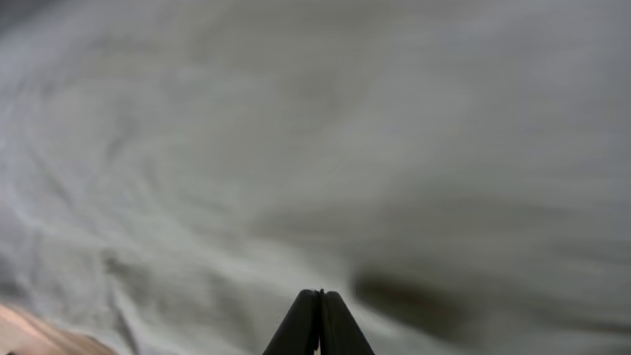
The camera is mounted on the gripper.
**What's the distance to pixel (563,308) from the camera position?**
9.7 cm

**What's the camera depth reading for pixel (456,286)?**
11.1 cm

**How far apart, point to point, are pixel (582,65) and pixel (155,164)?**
16.1 cm

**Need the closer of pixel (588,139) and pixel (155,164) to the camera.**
Pixel (588,139)

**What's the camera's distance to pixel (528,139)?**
8.6 cm

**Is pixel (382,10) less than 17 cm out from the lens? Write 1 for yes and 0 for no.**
1

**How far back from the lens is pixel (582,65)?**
7.6 cm

